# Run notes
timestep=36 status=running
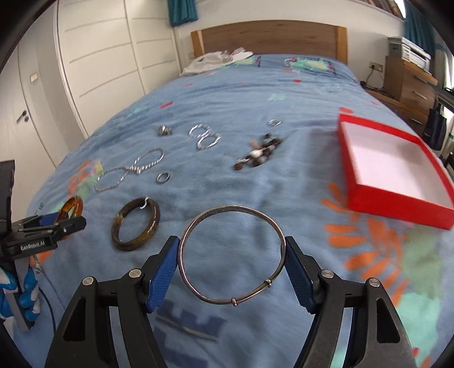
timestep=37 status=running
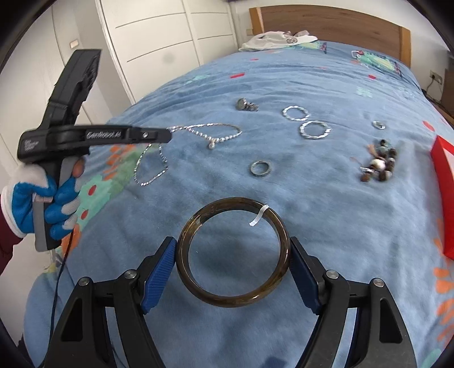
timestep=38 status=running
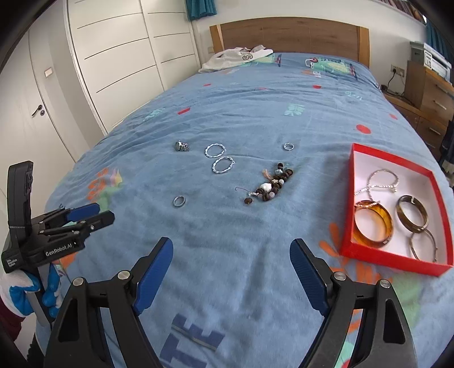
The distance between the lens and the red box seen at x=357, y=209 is 20 centimeters.
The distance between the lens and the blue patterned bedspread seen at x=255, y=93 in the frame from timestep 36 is 48 centimeters.
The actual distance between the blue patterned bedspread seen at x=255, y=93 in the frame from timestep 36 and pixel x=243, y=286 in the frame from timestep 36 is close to 53 centimeters.
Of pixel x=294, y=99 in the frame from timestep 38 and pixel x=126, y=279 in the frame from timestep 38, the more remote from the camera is pixel x=294, y=99 in the frame from timestep 38.
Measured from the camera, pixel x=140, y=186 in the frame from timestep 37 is 21 centimeters away.
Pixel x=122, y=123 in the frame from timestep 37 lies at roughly 43 centimeters from the camera.
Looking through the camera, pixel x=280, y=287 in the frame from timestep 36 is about 12 centimeters away.
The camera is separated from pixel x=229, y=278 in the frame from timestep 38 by 18 centimeters.
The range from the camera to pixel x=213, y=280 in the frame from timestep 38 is 18 centimeters.
